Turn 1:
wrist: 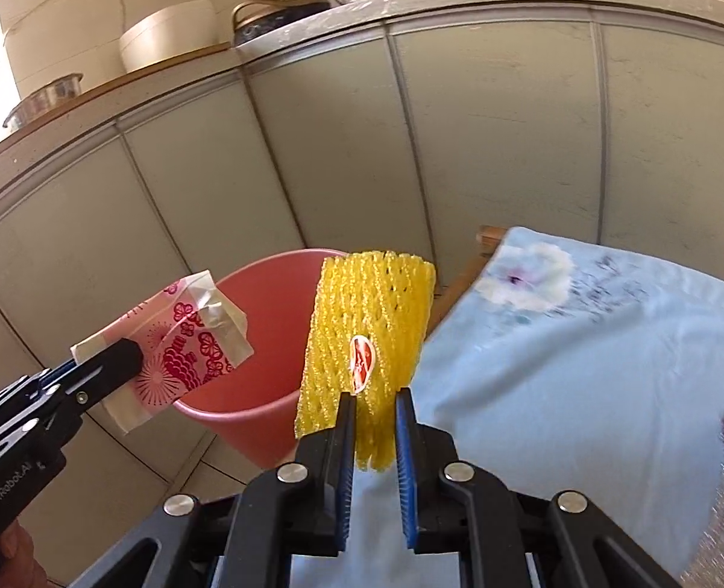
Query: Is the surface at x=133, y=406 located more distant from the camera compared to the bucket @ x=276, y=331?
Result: No
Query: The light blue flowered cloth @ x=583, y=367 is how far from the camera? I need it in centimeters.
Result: 21.4
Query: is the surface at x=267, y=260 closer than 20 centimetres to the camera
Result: No
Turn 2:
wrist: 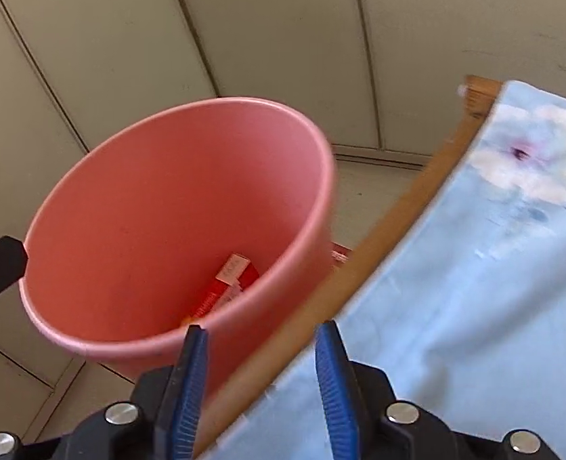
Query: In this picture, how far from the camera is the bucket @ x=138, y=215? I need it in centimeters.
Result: 35.2
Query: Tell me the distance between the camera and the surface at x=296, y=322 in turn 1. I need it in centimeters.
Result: 45.2
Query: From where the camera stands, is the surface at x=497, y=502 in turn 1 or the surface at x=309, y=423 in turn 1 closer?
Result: surface at x=497, y=502 in turn 1
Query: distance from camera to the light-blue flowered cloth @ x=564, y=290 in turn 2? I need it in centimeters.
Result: 16.1
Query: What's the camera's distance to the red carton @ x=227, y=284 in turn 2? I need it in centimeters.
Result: 41.1
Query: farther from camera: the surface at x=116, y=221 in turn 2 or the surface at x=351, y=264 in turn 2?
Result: surface at x=116, y=221 in turn 2
